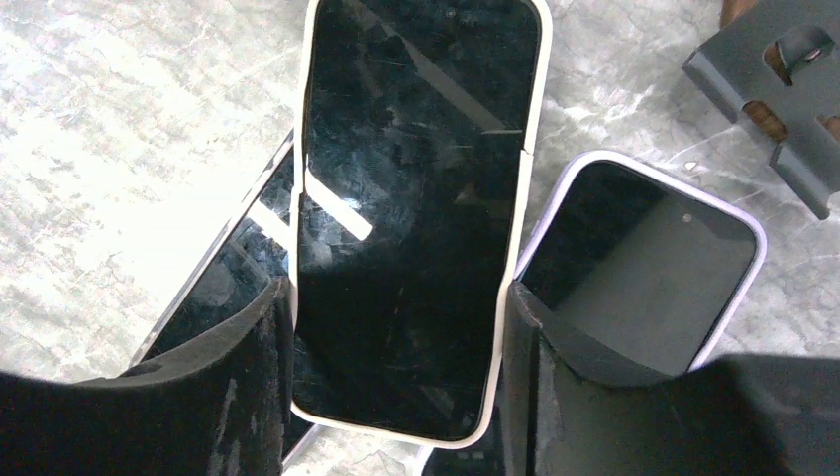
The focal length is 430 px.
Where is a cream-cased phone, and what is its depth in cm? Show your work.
Location: (416, 198)
Edge pixels: (303, 202), (512, 223)
Apparent span = √((512 − 303)² + (223 − 202)²) = 210 px
True span ≈ 6.7 cm
Depth = focal length × true span / apparent span = 430 × 6.7 / 210 = 13.7 cm
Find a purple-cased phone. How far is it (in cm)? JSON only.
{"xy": [645, 269], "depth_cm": 15.1}
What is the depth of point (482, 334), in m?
0.142
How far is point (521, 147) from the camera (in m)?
0.130
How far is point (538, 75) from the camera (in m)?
0.126
